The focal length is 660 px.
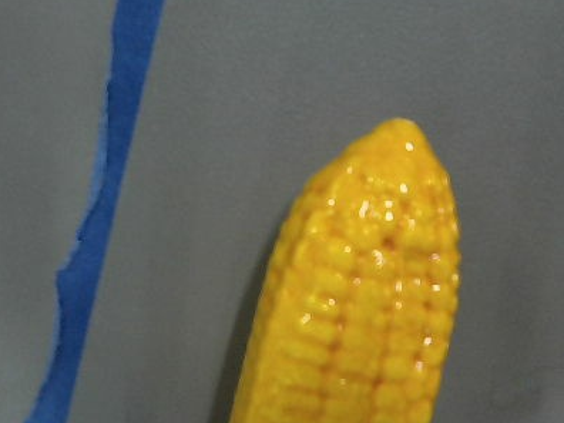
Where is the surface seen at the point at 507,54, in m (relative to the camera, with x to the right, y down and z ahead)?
(0.051, -0.035, 0.148)

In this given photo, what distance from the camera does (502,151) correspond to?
153 mm

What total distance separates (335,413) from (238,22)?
8.5 cm

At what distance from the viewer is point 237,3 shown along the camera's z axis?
0.144 m

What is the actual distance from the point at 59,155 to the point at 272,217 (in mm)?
51

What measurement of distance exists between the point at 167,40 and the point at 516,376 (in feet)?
0.377

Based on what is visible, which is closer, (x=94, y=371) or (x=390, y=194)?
(x=390, y=194)

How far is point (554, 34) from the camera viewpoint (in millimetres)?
148

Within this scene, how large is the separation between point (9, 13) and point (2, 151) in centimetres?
3.1

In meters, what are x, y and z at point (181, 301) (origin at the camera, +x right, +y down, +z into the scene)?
(-0.024, 0.021, 0.157)

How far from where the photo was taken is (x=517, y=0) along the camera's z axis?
14.6 centimetres

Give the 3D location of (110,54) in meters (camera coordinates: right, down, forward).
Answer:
(-0.039, -0.035, 0.145)

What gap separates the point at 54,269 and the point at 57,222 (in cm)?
1.1

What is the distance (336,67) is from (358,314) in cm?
5.8

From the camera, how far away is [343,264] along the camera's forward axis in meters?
0.120

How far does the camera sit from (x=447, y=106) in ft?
0.493

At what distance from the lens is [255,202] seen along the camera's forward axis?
15.3 centimetres

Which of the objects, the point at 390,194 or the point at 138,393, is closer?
the point at 390,194

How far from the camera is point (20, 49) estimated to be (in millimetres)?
145

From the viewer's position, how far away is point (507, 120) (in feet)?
0.496

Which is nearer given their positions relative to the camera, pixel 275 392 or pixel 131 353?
pixel 275 392
